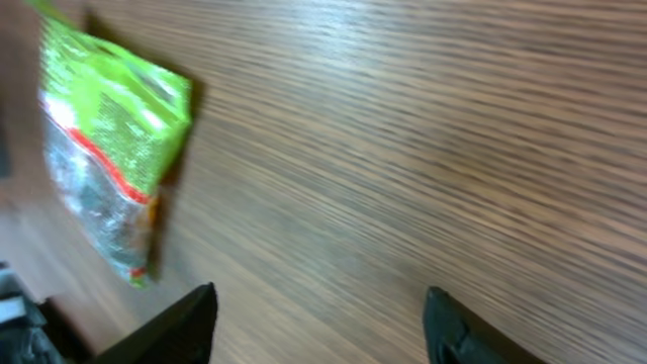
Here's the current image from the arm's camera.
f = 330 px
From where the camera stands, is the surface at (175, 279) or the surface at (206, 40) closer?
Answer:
The surface at (206, 40).
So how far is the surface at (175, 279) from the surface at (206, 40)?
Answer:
Approximately 167 millimetres.
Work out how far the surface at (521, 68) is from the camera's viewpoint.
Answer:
Approximately 93 millimetres.
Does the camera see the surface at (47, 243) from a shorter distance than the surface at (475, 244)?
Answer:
No.
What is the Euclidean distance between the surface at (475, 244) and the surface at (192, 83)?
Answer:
Approximately 156 millimetres.
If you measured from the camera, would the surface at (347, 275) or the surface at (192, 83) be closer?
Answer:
The surface at (347, 275).
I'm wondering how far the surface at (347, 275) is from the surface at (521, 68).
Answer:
Approximately 102 millimetres.
